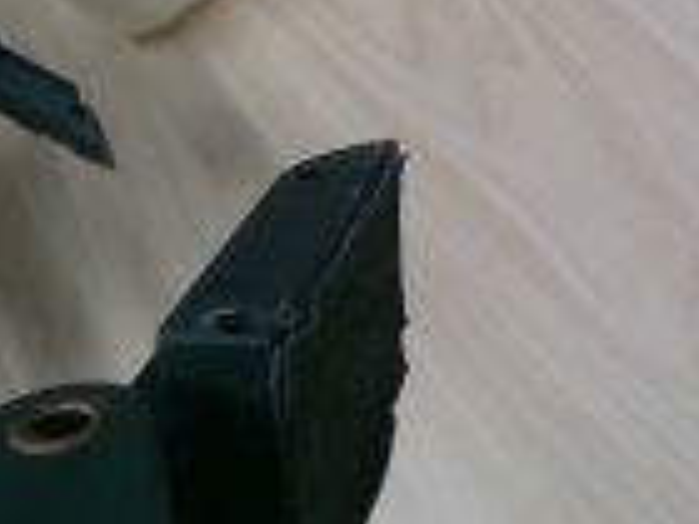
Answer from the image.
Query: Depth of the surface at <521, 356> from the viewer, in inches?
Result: Depth: 10.6 in.
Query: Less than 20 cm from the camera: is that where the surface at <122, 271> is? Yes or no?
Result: No.
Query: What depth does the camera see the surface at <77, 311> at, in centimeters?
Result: Depth: 35.9 cm.
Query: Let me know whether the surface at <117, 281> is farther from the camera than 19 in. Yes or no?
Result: No.
